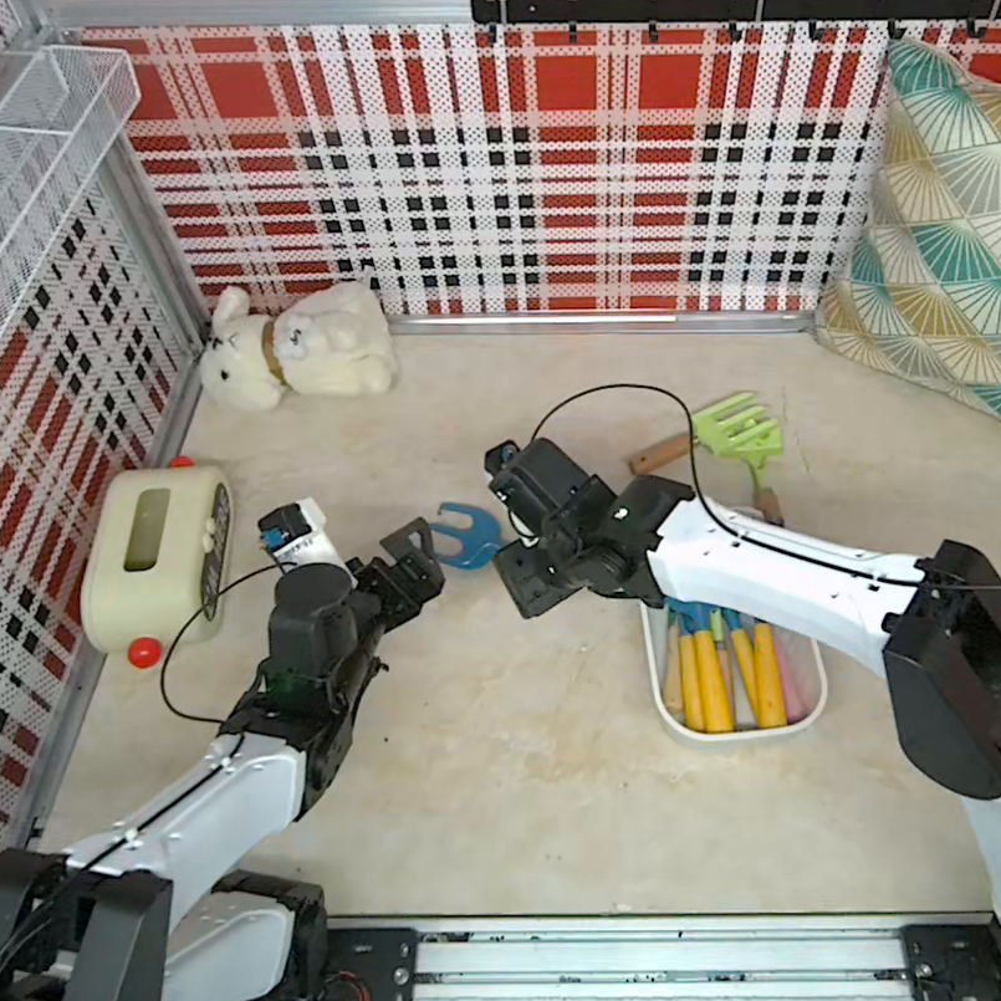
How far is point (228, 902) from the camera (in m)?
0.642
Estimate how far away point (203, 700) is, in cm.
68.8
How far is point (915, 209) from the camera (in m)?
0.993
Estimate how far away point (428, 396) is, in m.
1.152
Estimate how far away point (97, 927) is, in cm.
42.1
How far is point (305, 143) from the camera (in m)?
1.071
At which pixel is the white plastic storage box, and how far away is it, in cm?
(719, 675), 87.4 cm
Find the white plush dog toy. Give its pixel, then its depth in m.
(338, 340), 1.067 m
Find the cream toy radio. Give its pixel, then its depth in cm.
(156, 572), 88.8 cm
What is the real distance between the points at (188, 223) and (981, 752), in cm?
107.0
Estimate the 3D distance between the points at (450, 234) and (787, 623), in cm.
77.9
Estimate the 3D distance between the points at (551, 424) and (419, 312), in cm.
53.6
